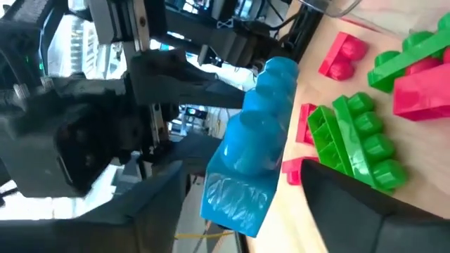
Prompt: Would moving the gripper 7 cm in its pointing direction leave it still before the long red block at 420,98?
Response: Yes.

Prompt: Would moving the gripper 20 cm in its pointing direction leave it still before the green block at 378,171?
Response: No.

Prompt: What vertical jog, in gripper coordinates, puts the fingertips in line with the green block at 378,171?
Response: 63 mm down.

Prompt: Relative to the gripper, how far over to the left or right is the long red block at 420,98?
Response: 162 mm right.

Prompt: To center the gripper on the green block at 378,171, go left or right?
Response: Right.

